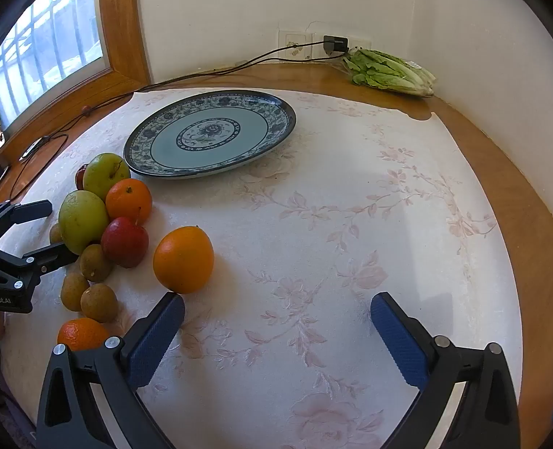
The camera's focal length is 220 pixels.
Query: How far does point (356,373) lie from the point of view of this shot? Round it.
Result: 3 in, roughly.
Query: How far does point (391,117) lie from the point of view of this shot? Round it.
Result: 10 in, roughly.
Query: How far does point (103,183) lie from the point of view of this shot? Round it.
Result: 5 in, roughly.
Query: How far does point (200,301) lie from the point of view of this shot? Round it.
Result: 4 in, roughly.
